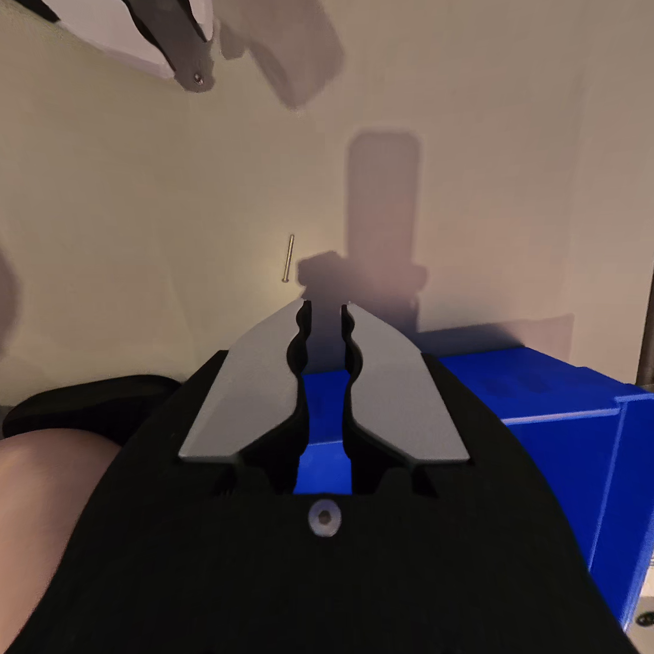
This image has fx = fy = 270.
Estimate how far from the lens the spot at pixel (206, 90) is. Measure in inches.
approximately 7.2 inches
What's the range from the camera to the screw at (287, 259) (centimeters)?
approximately 21.5 centimeters
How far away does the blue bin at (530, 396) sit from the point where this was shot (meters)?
approximately 0.156 meters
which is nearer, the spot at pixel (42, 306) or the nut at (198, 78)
the nut at (198, 78)
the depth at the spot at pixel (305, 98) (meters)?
approximately 0.182 meters
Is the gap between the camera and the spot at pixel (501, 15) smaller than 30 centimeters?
yes
